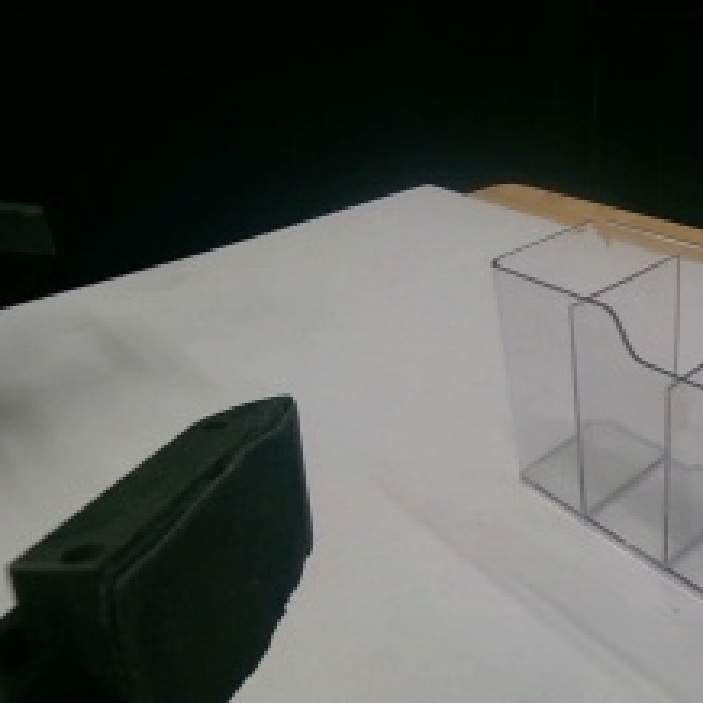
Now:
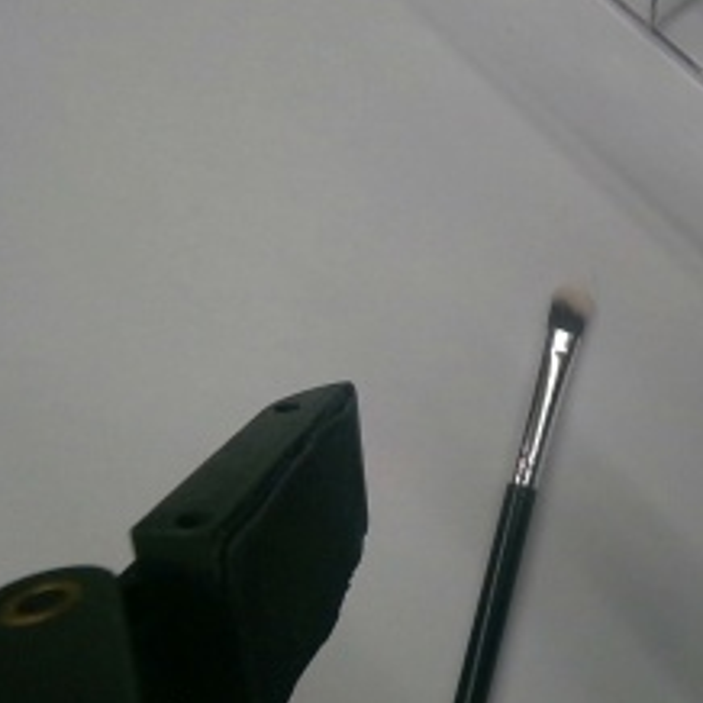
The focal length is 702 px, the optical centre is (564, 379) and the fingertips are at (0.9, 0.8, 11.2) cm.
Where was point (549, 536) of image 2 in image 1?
out of view
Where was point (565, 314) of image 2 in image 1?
out of view
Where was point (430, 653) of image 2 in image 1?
out of view
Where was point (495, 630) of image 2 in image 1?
out of view
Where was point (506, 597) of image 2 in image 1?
out of view
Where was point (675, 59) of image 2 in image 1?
[603, 535]
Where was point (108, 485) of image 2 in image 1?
out of view
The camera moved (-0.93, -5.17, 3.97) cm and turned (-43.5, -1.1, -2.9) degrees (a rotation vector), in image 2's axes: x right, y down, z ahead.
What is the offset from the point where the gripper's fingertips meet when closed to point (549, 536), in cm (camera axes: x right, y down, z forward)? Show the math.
In image 1: out of view, so can't triangulate
Depth by eye ≈ 17.2 cm
Right of the camera = (x − centre x) × depth ÷ focal length = (549 − 564) × 17.2 ÷ 702 = -0.4 cm
Down from the camera = (y − centre y) × depth ÷ focal length = (536 − 379) × 17.2 ÷ 702 = 3.8 cm
From the fingertips = (right, down, depth) − fingertips = (-0.4, 3.8, 17.2) − (0.9, 0.8, 11.2) = (-1.3, 3.0, 6.0) cm
Between the fingers? no
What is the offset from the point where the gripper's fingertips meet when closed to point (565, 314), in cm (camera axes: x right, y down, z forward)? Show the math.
In image 1: out of view, so can't triangulate
Depth by eye ≈ 18.6 cm
Right of the camera = (x − centre x) × depth ÷ focal length = (565 − 564) × 18.6 ÷ 702 = 0.0 cm
Down from the camera = (y − centre y) × depth ÷ focal length = (314 − 379) × 18.6 ÷ 702 = -1.7 cm
From the fingertips = (right, down, depth) − fingertips = (0.0, -1.7, 18.6) − (0.9, 0.8, 11.2) = (-0.9, -2.5, 7.4) cm
Between the fingers? no
